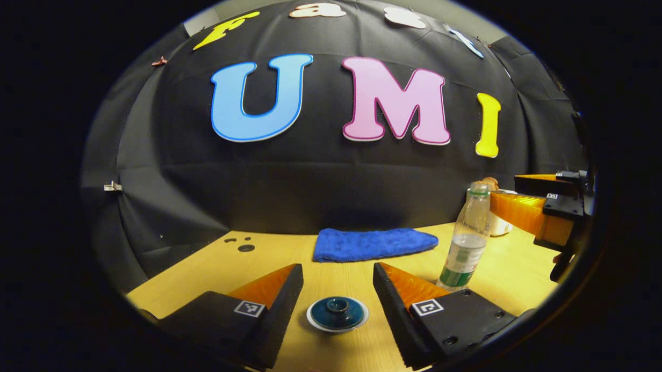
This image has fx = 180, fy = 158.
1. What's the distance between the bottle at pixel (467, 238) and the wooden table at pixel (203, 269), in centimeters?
approximately 53.9 cm
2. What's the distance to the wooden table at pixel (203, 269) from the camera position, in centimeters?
approximately 28.2 cm
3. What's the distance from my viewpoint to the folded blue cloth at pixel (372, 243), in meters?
approximately 0.448 m
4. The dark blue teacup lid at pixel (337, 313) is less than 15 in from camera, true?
yes
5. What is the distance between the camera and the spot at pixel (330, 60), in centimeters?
approximately 37.1 cm
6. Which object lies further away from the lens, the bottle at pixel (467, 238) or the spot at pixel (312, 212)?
the spot at pixel (312, 212)
